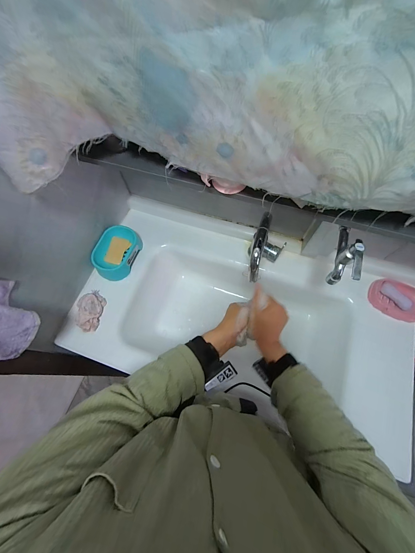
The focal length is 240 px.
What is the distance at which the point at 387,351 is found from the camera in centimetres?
62.4

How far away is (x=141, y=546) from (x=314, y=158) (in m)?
0.42

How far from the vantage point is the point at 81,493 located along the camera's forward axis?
20.9 centimetres

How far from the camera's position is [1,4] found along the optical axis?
280 mm

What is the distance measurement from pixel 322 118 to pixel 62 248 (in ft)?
2.02

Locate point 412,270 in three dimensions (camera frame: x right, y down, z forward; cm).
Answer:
(55.3, -1.6, 65.6)

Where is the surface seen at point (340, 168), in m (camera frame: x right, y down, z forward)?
(0.171, -0.140, 0.313)

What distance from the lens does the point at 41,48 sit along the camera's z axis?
32.3cm

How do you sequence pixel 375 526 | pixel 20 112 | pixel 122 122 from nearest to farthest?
pixel 375 526, pixel 20 112, pixel 122 122

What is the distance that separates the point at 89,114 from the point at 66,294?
0.46 m

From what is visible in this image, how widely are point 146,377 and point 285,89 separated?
1.442ft

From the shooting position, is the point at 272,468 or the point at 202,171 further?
the point at 202,171

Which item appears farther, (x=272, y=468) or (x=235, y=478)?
(x=272, y=468)

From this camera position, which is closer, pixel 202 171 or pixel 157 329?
pixel 202 171

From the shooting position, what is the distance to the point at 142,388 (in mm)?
391

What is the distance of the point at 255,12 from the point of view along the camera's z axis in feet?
0.73

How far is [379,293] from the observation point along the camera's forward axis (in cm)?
65.0

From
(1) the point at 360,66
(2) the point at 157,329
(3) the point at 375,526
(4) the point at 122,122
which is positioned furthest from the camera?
(2) the point at 157,329

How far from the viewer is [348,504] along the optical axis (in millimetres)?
304

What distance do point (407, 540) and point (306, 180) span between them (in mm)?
433

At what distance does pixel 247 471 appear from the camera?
303 mm

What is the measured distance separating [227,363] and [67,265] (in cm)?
49.4

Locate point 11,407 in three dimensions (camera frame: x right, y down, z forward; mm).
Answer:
(-1025, 686, 1267)
